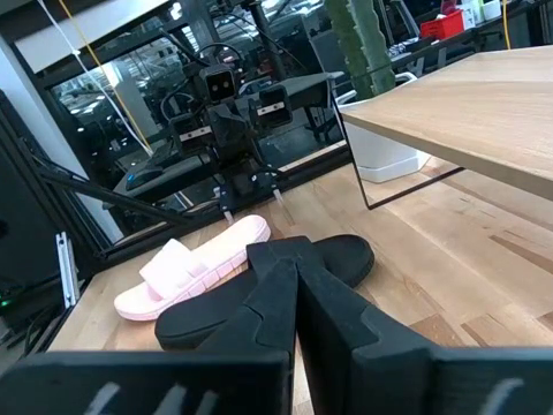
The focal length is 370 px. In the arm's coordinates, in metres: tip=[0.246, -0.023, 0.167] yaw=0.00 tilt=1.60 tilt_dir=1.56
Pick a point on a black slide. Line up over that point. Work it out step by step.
Black slide: pixel (192, 318)
Going straight down, the gripper lands: below the image
Offset right in the image ~ -0.156 m
Offset up in the image ~ 0.256 m
Image right, in the arm's axes = (cos(yaw), sin(yaw)) = (cos(0.00), sin(0.00)) = (1.000, 0.000)
Image up, in the arm's axes = (-sin(yaw), cos(yaw)) = (0.000, 1.000)
Move = offset right * image right + offset up * image up = -0.156 * (1.000, 0.000) + 0.256 * (0.000, 1.000) = (-0.156, 0.256) m
New position = tip + move = (0.246, -0.023) + (-0.156, 0.256) = (0.090, 0.233) m
Distance to move = sqrt((-0.156)**2 + 0.256**2) = 0.300 m
Lined up already (within 0.02 m)? 0.300 >= 0.02, so no
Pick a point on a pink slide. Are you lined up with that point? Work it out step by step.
Pink slide: pixel (182, 271)
Going straight down, the gripper lands: below the image
Offset right in the image ~ -0.183 m
Offset up in the image ~ 0.355 m
Image right, in the arm's axes = (cos(yaw), sin(yaw)) = (cos(0.00), sin(0.00)) = (1.000, 0.000)
Image up, in the arm's axes = (-sin(yaw), cos(yaw)) = (0.000, 1.000)
Move = offset right * image right + offset up * image up = -0.183 * (1.000, 0.000) + 0.355 * (0.000, 1.000) = (-0.183, 0.355) m
New position = tip + move = (0.246, -0.023) + (-0.183, 0.355) = (0.063, 0.332) m
Distance to move = sqrt((-0.183)**2 + 0.355**2) = 0.399 m
Lined up (within 0.02 m)? 0.399 >= 0.02, so no
